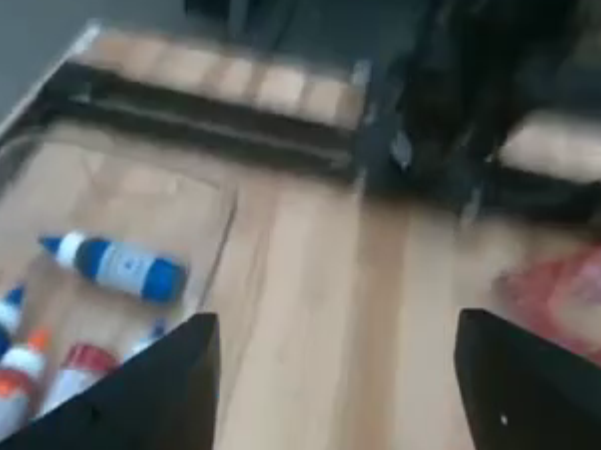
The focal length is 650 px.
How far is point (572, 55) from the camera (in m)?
0.367
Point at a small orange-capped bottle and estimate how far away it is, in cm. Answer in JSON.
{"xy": [0, 401], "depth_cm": 39.1}
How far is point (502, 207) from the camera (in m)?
0.639
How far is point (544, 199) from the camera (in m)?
0.628
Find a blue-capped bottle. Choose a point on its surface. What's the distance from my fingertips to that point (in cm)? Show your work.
Where the fingertips would meet: at (347, 337), depth ≈ 11.0 cm
Blue-capped bottle: at (120, 267), depth ≈ 48.6 cm
Ahead = object depth - fingertip depth = 48.6 - 11.0 = 37.6 cm
Right of the fingertips ≈ -13.6 cm
Down from the fingertips ≈ 1.3 cm
Distance = √(ahead² + right² + down²) = √(37.6² + (-13.6)² + 1.3²) = 40.0 cm
